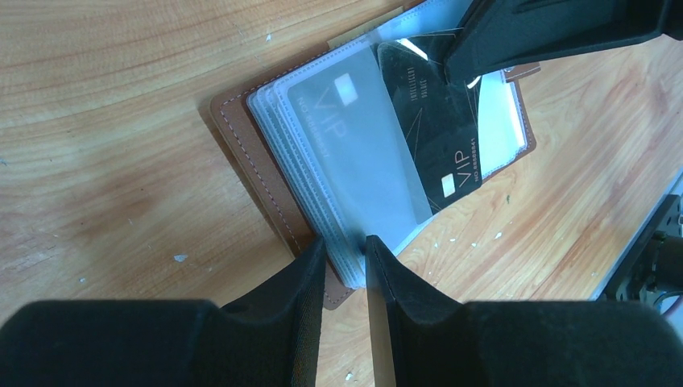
The object referred to as the black VIP card at 435,102 is roughly 8.3 centimetres long.
The distance from the camera to the black VIP card at 435,102 is 16.2 centimetres.
